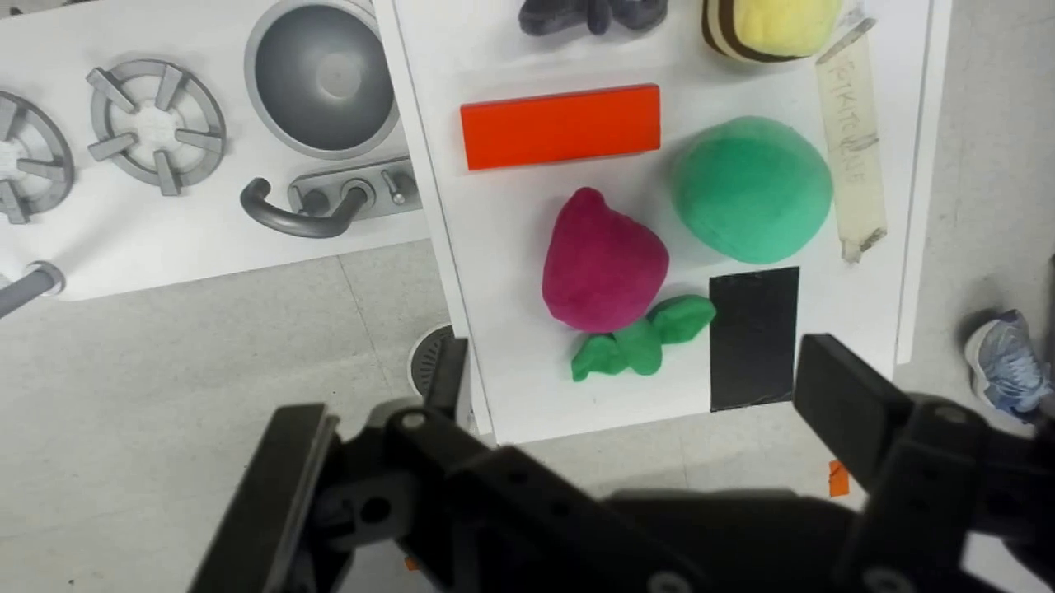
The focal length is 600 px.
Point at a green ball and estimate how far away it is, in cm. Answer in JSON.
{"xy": [754, 189], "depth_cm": 25.2}
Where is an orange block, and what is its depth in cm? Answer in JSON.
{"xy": [560, 127], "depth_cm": 28.0}
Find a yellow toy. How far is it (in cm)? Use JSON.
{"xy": [783, 25], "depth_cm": 23.7}
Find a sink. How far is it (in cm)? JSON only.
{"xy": [317, 91], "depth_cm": 66.0}
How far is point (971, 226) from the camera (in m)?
1.181
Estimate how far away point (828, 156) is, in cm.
30.4
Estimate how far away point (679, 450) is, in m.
1.345
